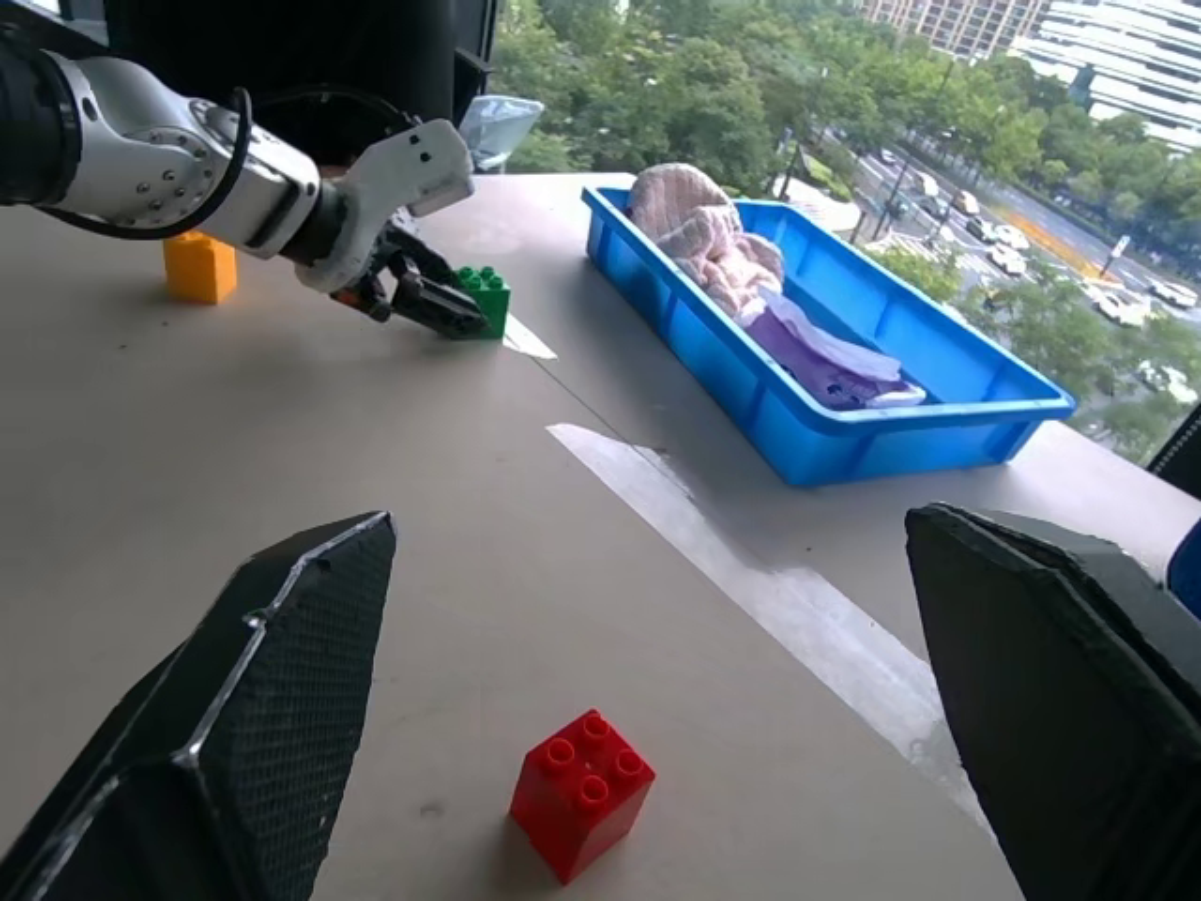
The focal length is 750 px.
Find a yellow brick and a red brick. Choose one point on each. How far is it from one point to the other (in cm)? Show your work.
Yellow brick: pixel (199, 265), depth ≈ 43.9 cm
Red brick: pixel (580, 791), depth ≈ 21.7 cm
Offset across the image ≈ 31.2 cm
Depth offset = 43.9 - 21.7 = 22.2 cm
Total distance = √(offset across the image² + depth offset²) = √(31.2² + 22.2²) = 38.3 cm
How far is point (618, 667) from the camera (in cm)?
29.8
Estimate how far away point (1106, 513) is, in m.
0.497
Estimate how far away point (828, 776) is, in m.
0.276
